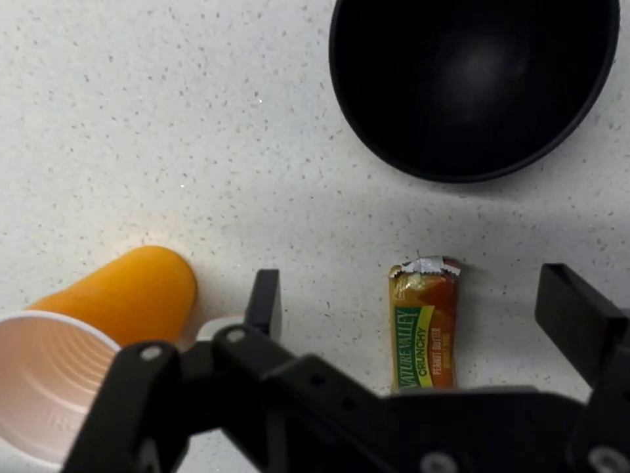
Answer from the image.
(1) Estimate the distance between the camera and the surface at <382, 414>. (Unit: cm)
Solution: 8.0
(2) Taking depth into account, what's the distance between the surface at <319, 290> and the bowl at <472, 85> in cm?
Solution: 15.9
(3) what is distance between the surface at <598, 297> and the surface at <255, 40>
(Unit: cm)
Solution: 22.1
